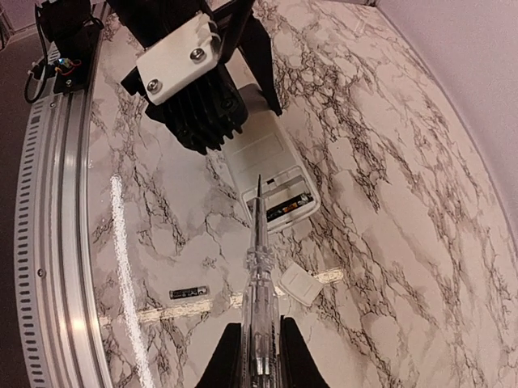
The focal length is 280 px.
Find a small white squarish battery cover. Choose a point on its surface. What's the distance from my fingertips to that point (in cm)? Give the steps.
Where the fingertips would meet: at (258, 331), depth ≈ 9.4 cm
Small white squarish battery cover: at (297, 283), depth ≈ 31.5 cm
Forward = object depth - fingertip depth = 31.5 - 9.4 = 22.1 cm
Right of the fingertips ≈ 5.1 cm
Down from the fingertips ≈ 5.6 cm
Total distance = √(forward² + right² + down²) = √(22.1² + 5.1² + 5.6²) = 23.4 cm
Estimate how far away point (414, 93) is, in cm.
48.1
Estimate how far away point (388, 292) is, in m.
0.322
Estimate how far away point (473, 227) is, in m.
0.377
